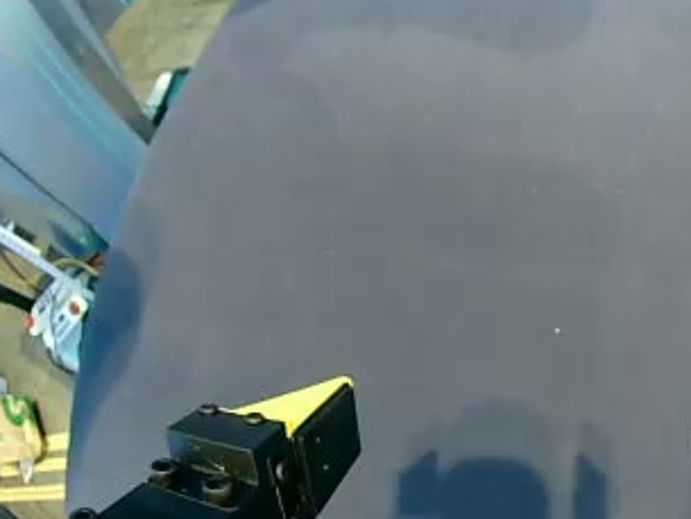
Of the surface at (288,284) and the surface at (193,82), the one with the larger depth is the surface at (193,82).
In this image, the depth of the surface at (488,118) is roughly 35.1 centimetres.
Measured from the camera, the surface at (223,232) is 38.9 centimetres away.
